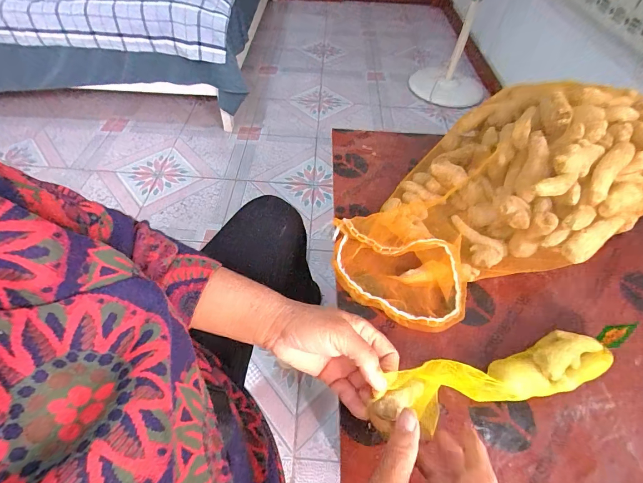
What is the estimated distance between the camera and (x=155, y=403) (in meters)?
0.169

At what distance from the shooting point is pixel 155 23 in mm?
1067

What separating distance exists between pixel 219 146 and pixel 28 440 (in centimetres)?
137.6

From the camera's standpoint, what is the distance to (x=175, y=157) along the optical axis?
128.2cm

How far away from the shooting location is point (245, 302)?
0.313 m

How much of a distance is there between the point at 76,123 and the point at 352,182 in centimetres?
146.6

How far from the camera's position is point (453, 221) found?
544 millimetres

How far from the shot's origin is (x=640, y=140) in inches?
17.62

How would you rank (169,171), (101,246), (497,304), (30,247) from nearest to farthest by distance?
(30,247)
(101,246)
(497,304)
(169,171)

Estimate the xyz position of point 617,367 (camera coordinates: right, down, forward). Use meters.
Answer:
(0.364, 0.154, 0.421)

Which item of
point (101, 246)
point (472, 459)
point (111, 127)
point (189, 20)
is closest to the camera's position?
point (101, 246)

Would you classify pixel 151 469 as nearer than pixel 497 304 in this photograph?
Yes

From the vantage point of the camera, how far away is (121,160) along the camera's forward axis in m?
1.266

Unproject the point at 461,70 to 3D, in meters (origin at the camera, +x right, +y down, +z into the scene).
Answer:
(0.757, -0.931, 1.755)

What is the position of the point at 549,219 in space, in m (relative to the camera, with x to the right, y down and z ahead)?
(0.294, -0.029, 0.430)

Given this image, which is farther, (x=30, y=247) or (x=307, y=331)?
(x=307, y=331)

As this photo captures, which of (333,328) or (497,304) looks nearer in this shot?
(333,328)

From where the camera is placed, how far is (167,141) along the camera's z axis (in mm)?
1351

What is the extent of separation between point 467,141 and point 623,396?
401 millimetres

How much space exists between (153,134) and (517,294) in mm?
1475

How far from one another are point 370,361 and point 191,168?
1.194 metres

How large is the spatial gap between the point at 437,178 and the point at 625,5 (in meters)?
1.218

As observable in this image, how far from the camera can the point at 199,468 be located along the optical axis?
0.194 m
